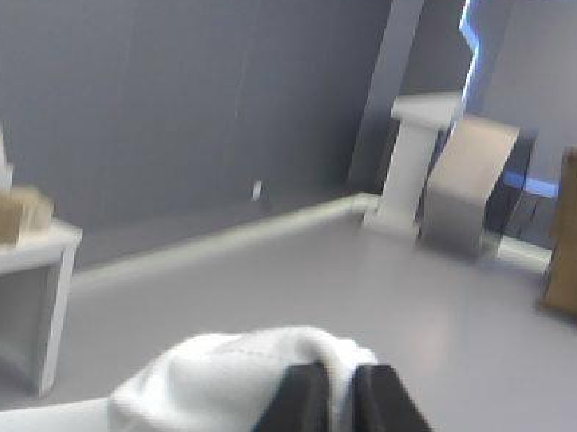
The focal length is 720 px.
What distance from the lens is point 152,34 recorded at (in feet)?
11.292

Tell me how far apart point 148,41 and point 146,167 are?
0.650 metres

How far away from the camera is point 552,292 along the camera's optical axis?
3917mm

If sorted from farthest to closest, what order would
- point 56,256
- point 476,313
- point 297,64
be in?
point 297,64 → point 476,313 → point 56,256

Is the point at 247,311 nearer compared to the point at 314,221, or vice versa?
the point at 247,311

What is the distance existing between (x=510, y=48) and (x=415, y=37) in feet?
2.717

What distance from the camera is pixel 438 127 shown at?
5064mm

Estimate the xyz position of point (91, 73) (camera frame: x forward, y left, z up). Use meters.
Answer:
(3.181, 0.846, 0.613)

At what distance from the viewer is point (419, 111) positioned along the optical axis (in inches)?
204.22

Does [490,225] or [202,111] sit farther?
[490,225]

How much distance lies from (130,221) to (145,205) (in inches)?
5.23

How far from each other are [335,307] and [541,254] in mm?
2258

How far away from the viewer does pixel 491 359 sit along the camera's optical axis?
10.561 feet

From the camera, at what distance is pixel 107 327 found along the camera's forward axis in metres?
2.902

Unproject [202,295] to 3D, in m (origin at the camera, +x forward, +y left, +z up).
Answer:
(3.371, 0.399, -0.370)

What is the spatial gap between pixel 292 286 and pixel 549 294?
57.11 inches

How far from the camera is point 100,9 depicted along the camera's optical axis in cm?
311.0

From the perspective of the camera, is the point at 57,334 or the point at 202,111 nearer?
the point at 57,334

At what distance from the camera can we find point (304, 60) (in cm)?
483.9

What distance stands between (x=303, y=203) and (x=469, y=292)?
65.53 inches

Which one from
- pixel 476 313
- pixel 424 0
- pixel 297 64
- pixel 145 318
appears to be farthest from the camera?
pixel 424 0

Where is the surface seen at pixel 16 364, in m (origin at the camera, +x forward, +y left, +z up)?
(2.482, 0.908, -0.498)

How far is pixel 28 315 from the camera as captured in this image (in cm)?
241.4
